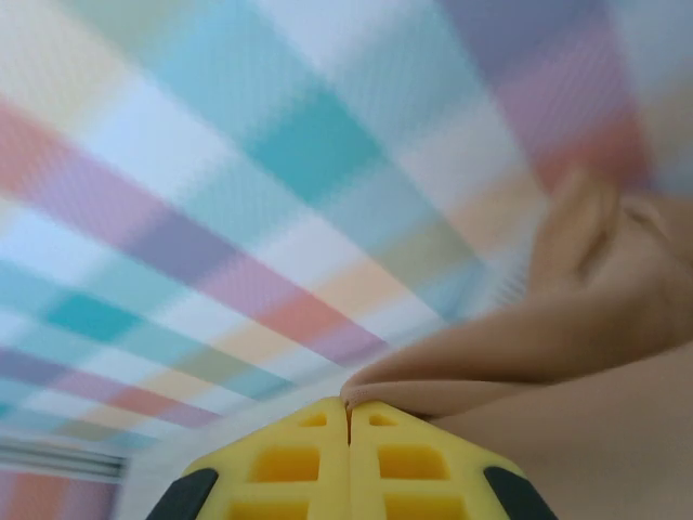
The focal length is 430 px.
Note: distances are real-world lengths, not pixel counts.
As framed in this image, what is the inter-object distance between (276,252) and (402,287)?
154 millimetres

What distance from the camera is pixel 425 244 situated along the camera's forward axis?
0.440m

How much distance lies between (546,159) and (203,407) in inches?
25.03

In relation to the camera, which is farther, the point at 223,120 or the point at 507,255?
the point at 507,255

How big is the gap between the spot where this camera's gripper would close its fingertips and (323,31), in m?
0.258

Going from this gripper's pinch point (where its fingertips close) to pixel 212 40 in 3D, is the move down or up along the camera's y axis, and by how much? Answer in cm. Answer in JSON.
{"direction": "up", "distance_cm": 17.7}

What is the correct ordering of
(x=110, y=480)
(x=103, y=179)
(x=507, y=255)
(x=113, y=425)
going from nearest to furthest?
(x=103, y=179) → (x=507, y=255) → (x=113, y=425) → (x=110, y=480)

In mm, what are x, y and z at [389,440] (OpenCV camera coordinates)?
(8, 30, 71)

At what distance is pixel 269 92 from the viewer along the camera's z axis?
303 mm

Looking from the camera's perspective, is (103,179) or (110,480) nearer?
(103,179)

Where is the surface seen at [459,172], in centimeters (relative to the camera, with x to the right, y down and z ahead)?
(10.4, -7.8, 37.2)

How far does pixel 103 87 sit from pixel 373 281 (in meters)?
0.310

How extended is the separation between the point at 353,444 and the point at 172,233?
1.222ft

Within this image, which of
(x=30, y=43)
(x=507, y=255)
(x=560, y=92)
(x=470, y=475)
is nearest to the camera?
(x=470, y=475)

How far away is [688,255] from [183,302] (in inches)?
18.92

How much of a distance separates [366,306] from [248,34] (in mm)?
330

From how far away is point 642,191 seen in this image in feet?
1.316

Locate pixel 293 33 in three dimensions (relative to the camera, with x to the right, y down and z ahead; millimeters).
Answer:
(-31, -147, 273)

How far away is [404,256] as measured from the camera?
17.78 inches

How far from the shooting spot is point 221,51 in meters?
0.277

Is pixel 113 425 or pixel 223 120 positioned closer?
pixel 223 120

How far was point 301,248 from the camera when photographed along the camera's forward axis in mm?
431

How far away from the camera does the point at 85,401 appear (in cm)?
66.6

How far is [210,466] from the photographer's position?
64 millimetres

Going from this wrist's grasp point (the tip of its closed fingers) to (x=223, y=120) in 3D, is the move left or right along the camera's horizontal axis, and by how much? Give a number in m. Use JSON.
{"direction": "left", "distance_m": 0.089}

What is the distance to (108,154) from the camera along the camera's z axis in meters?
0.329

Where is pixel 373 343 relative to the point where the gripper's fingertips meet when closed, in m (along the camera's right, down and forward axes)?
(0.042, 0.079, 0.495)
